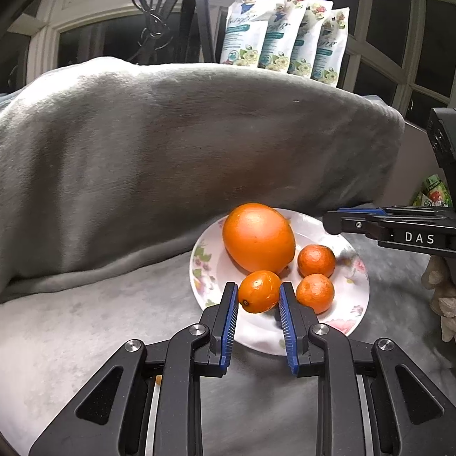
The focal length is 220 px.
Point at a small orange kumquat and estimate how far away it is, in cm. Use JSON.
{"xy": [259, 295], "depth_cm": 11.8}
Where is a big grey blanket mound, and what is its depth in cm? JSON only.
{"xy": [157, 147], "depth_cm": 14.9}
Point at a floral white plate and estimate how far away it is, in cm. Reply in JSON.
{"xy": [206, 267], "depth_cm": 19.7}
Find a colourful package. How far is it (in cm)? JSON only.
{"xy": [433, 191], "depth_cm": 51.7}
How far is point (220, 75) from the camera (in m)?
0.143
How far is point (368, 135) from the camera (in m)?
0.270
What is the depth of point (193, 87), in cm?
13.7
